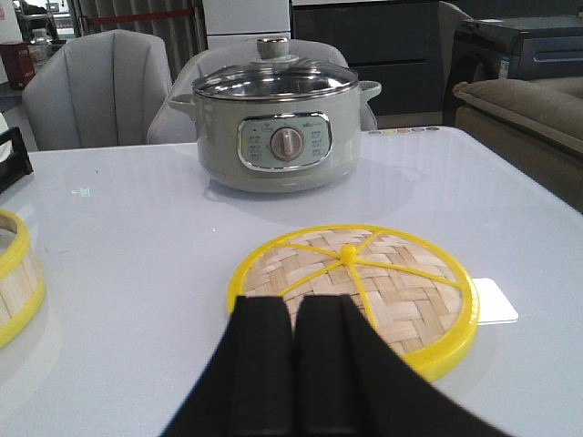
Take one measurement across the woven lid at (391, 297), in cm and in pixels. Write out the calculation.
Physical size ≈ 21.5 cm
Endpoints: (254, 251), (476, 326)
Size in pixels = √((476 − 254)² + (326 − 251)²) = 234 px
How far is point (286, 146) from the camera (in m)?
0.557
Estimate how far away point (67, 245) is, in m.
0.527
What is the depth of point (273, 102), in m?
0.547
